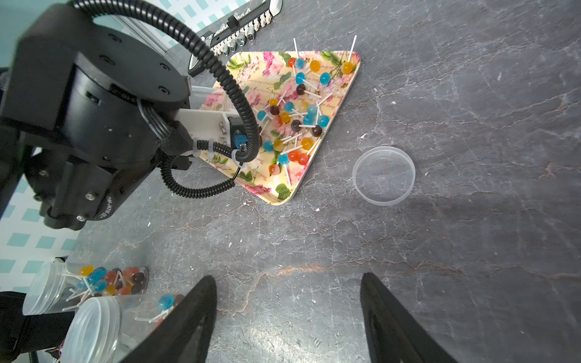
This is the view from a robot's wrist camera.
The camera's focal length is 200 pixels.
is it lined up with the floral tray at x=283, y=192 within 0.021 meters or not no
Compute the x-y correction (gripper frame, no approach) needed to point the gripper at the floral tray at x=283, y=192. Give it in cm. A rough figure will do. 1 to the left; 5 down
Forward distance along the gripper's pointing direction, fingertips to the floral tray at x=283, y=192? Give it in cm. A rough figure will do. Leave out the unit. 16
